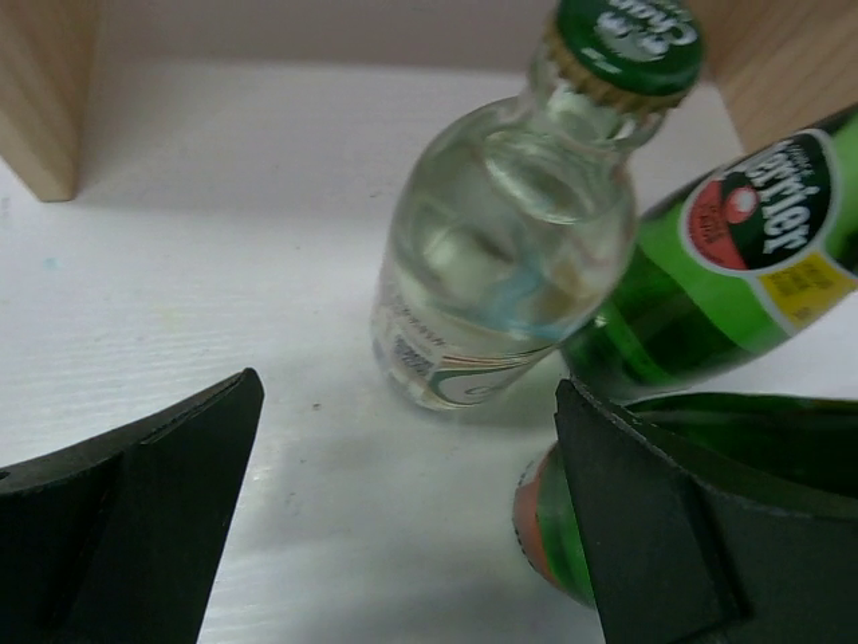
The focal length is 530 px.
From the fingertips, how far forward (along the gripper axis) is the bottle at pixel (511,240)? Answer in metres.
~0.006 meters
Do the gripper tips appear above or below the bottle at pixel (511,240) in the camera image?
Below
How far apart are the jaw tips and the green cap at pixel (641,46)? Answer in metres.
~0.099 meters
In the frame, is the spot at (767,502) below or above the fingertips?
Below
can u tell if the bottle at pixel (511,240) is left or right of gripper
Right
